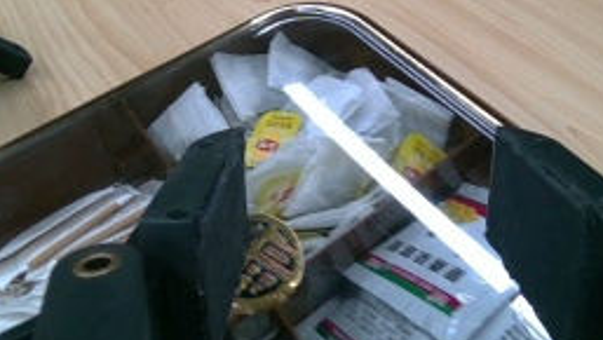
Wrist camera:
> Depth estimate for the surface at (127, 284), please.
64 mm
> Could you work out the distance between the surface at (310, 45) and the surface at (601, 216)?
236 mm
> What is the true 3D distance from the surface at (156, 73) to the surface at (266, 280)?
135 mm
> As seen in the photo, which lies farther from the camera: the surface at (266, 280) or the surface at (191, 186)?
the surface at (266, 280)
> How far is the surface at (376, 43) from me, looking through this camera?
259 mm
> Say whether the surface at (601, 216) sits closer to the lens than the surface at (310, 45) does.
yes
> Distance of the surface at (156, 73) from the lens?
253 mm
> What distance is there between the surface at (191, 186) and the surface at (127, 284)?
20 mm
